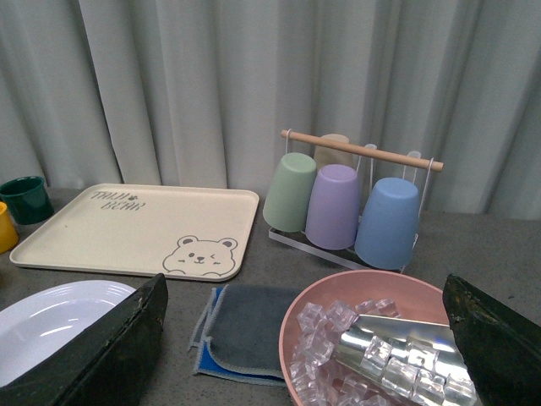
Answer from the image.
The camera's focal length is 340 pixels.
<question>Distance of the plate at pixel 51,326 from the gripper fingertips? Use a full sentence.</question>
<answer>The distance from the fingertips to the plate at pixel 51,326 is 44.2 centimetres.</answer>
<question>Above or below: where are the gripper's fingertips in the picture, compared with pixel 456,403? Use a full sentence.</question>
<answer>In the picture, the gripper's fingertips are above pixel 456,403.</answer>
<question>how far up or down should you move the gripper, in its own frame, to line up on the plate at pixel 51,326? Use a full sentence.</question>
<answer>In the end effector's frame, the vertical correction needed to align with the plate at pixel 51,326 is 26.7 centimetres down.</answer>
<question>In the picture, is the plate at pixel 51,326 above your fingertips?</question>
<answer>No.</answer>
